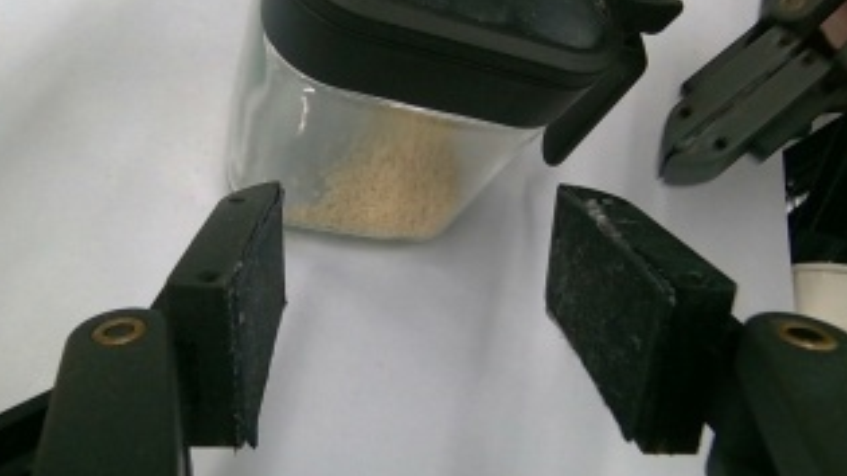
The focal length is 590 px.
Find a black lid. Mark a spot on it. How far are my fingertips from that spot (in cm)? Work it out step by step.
Where the fingertips would meet: pixel (412, 231), depth ≈ 11.2 cm
Black lid: pixel (436, 4), depth ≈ 10.7 cm
Ahead = object depth - fingertip depth = 10.7 - 11.2 = -0.5 cm
Right of the fingertips ≈ 0.4 cm
Down from the fingertips ≈ -4.2 cm
Distance = sqrt(ahead^2 + right^2 + down^2) = sqrt((-0.5)^2 + 0.4^2 + (-4.2)^2) = 4.2 cm
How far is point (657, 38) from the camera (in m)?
0.282
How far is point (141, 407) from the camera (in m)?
0.059
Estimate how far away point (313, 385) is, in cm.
15.7
